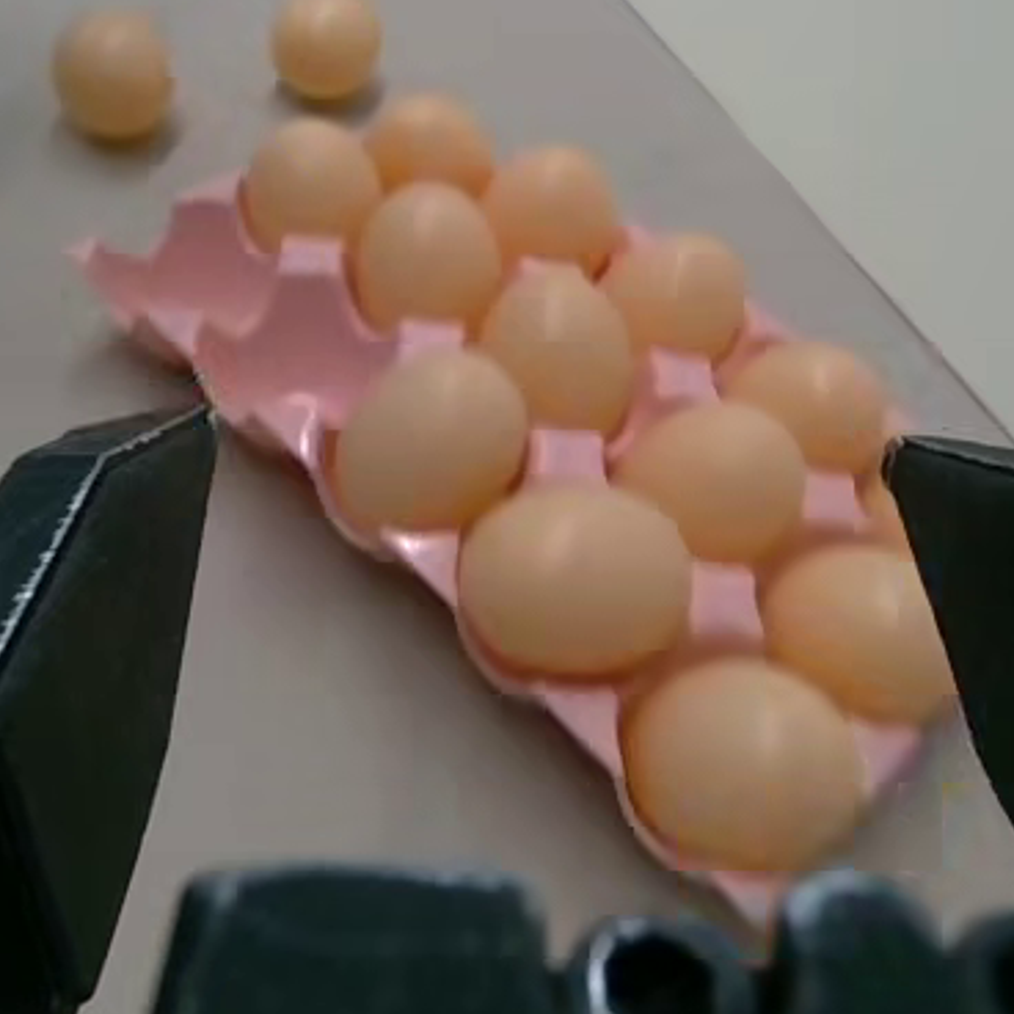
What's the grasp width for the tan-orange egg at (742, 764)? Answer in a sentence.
To grasp the tan-orange egg at (742, 764), the gripper must open about 4.1 centimetres.
